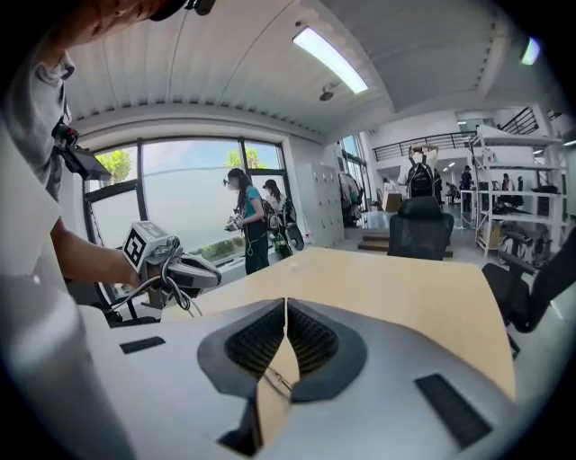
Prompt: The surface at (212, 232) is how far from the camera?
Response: 6.7 ft

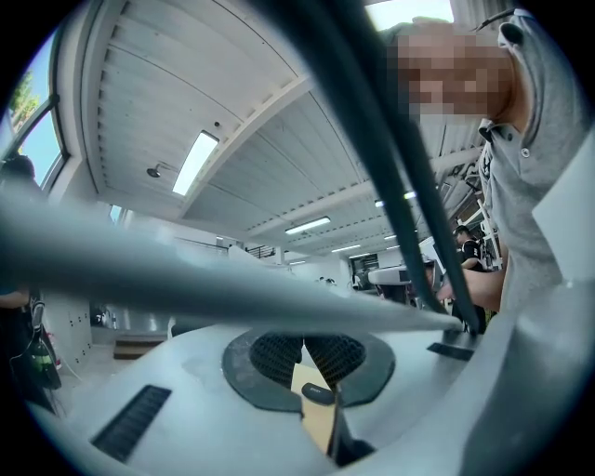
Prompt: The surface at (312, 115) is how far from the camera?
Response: 3.9 ft

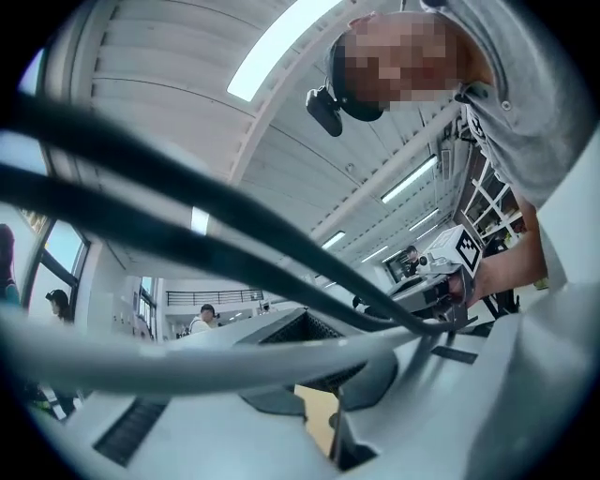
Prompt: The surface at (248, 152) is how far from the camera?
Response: 3.8 ft

